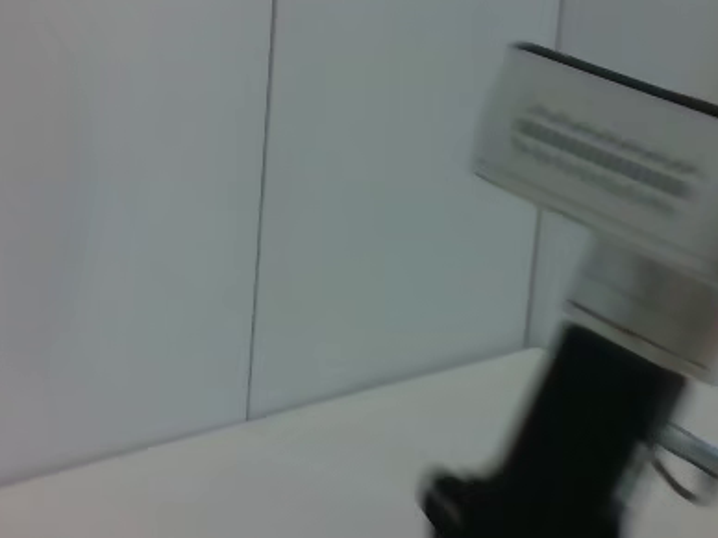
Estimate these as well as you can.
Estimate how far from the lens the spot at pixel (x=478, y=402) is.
87.4 cm
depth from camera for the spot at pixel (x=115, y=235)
65.4 cm
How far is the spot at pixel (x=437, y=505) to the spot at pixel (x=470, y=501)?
1.8 cm
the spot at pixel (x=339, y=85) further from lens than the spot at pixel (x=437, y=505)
yep
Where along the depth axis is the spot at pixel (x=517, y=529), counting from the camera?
40.1 cm
